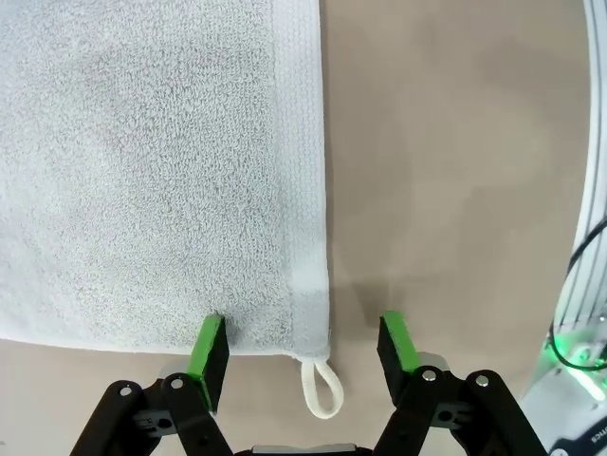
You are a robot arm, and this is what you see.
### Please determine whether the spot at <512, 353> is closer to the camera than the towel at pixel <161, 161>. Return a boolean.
false

